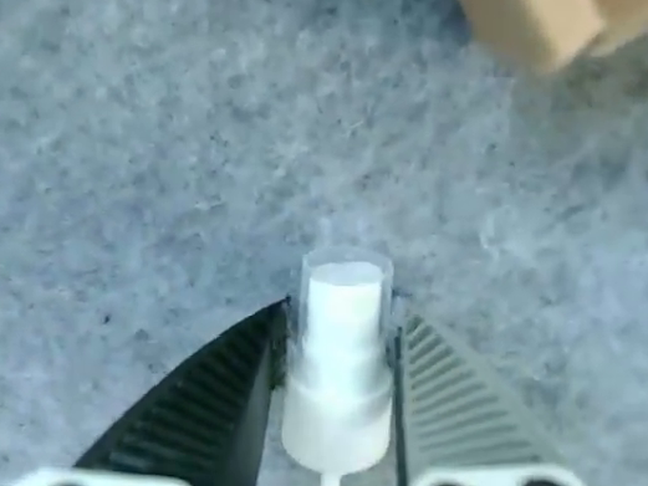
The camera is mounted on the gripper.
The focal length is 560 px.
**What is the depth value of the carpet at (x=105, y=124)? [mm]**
Roughly 107 millimeters.

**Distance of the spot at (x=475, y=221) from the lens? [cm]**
About 11.1 centimeters from the camera.

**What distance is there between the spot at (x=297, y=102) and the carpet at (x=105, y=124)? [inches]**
Approximately 1.5 inches.

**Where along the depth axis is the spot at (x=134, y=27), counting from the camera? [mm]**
Roughly 100 millimeters.

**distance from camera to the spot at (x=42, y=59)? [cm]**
Around 10.3 centimeters.

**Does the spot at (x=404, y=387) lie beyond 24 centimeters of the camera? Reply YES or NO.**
NO

